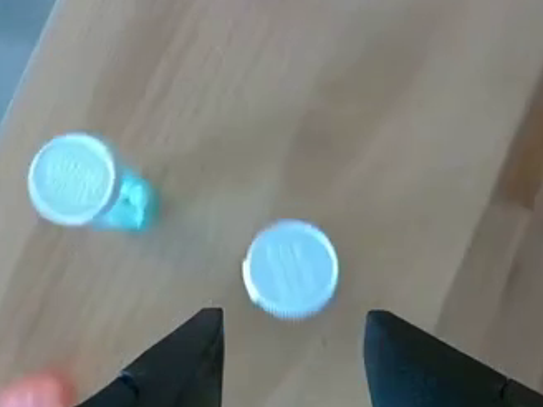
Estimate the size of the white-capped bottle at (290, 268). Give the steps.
Physical span ≈ 2.8 cm
Edges: (290, 219), (290, 318)
Span in the image = 318 − 219 = 99 px
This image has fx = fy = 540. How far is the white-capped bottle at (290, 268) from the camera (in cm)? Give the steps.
Distance from the camera = focal length × physical span ÷ span in the image = 540 × 2.8 ÷ 99 = 15.3 cm
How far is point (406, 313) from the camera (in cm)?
20.7
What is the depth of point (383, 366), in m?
0.093
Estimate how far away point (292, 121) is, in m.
0.212
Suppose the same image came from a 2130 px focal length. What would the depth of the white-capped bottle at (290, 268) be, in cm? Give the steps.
Distance from the camera = focal length × physical span ÷ span in the image = 2130 × 2.8 ÷ 99 = 60.2 cm
